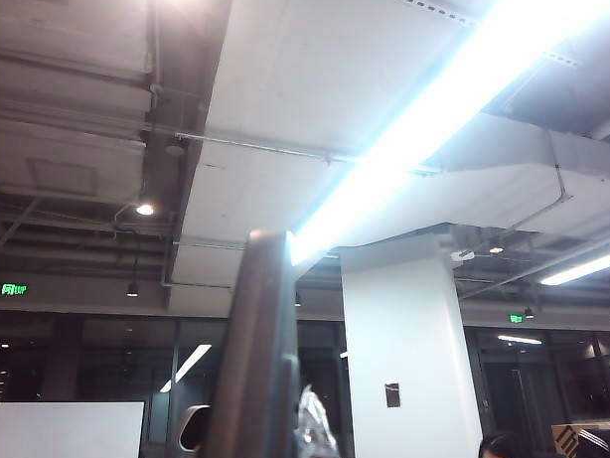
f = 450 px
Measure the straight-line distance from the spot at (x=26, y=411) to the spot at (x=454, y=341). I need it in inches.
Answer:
122.6 inches
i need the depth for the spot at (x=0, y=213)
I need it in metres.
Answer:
3.804 metres
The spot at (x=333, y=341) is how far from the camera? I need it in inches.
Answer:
197.1 inches
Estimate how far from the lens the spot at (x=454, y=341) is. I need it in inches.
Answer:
141.6 inches
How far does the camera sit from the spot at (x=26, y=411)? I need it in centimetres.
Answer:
306.0 centimetres
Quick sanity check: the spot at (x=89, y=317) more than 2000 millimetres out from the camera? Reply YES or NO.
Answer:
YES
